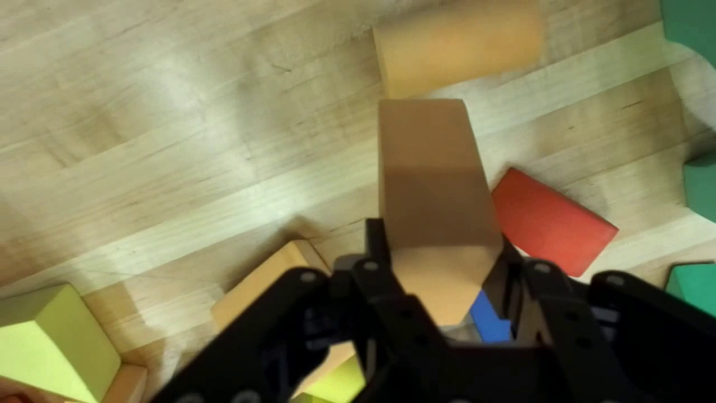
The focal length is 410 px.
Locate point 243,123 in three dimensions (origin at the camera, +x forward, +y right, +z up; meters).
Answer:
(0.235, -0.066, 0.044)

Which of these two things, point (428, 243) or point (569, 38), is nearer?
point (428, 243)

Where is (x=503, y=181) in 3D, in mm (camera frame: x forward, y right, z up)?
(253, 89, 12)

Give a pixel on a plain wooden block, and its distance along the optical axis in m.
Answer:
(436,202), 0.140 m

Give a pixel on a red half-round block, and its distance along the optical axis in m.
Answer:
[553, 221], 0.229 m

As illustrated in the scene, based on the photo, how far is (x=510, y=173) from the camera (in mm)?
251

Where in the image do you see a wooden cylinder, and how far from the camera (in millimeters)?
(458, 50), 189 millimeters

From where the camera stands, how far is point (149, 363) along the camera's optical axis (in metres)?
0.30

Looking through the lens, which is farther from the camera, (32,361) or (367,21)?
(32,361)

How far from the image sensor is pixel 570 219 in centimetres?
22.7

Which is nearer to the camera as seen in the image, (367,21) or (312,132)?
(367,21)

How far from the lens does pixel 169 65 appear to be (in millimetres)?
221

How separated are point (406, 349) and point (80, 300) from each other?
0.27 meters

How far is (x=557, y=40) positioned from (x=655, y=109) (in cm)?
7.8

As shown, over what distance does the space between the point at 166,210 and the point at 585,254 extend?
251 millimetres

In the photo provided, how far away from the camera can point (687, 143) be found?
0.25 m

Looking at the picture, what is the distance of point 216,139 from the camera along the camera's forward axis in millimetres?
238

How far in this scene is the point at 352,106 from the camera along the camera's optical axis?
0.769 feet

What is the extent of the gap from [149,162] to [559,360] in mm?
234

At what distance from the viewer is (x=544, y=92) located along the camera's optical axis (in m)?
0.24
